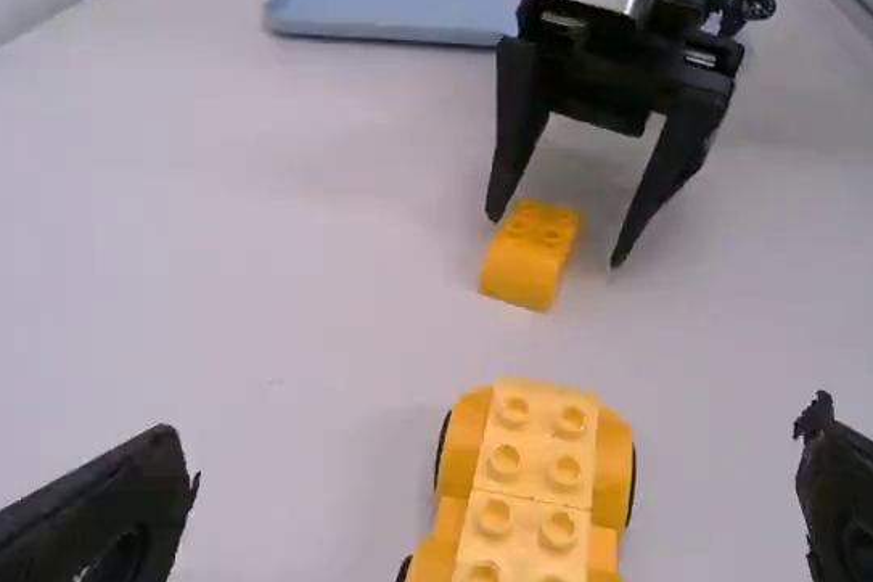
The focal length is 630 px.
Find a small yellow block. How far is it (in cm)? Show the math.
Position in the image: (529, 251)
Edge pixels: (494, 239), (565, 265)
Span in pixels = sqrt((565 - 494)**2 + (265 - 239)**2) = 76 px
Real span ~ 3.3 cm
Distance from the camera = focal length * real span / span in pixels = 630 * 3.3 / 76 = 27.4 cm
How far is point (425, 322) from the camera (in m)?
0.262
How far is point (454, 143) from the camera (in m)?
0.371
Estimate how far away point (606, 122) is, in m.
0.309
